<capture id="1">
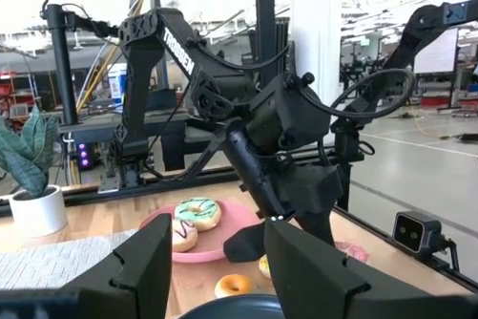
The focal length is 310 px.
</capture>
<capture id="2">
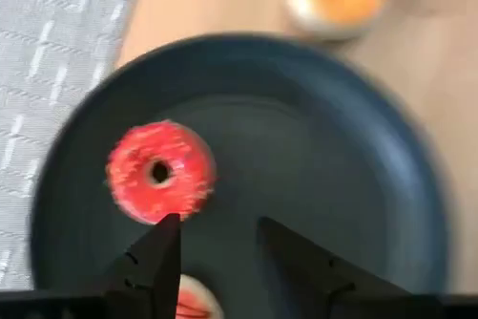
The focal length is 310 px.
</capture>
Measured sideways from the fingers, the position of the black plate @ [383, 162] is 9.2 centimetres to the right.
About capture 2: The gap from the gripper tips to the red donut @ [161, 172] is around 6.8 centimetres.
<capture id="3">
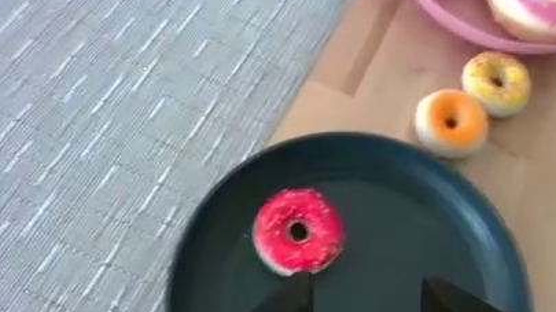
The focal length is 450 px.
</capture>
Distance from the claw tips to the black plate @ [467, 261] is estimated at 19.3 centimetres.
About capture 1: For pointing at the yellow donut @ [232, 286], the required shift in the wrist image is down.
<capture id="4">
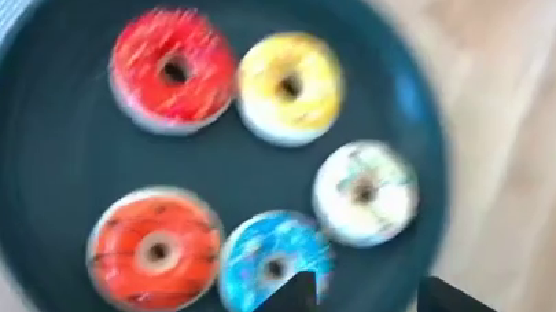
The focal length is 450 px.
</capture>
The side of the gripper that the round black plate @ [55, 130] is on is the left.
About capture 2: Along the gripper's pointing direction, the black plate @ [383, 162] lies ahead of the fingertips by 6.2 centimetres.
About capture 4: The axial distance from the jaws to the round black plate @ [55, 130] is 8.8 centimetres.
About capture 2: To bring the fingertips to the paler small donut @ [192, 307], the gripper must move 1.1 centimetres to the left, 6.5 centimetres down and 3.2 centimetres forward.
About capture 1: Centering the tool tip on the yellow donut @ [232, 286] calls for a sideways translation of 3.4 centimetres to the right.
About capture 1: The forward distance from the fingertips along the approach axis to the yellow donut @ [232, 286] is 20.1 centimetres.
